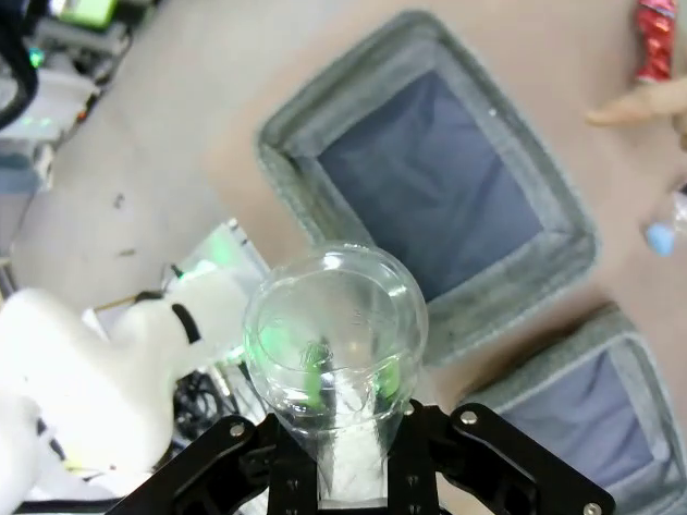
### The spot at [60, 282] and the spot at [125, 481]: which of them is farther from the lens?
the spot at [60, 282]

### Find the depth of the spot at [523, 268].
0.38 m

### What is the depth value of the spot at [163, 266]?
1.65 m

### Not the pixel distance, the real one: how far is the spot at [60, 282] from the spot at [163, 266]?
0.97 m

